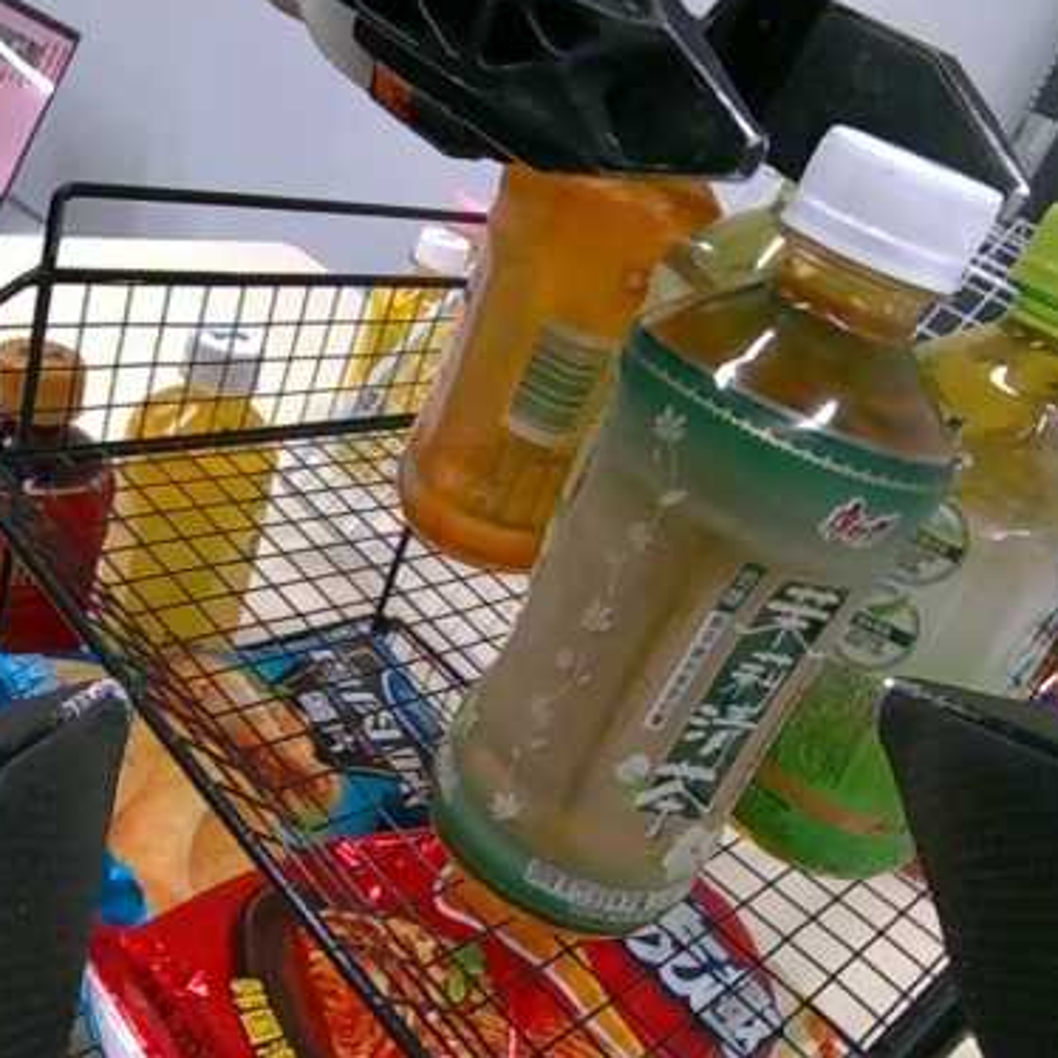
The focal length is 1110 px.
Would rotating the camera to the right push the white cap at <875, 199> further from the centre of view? no
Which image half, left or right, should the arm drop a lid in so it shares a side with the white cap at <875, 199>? right
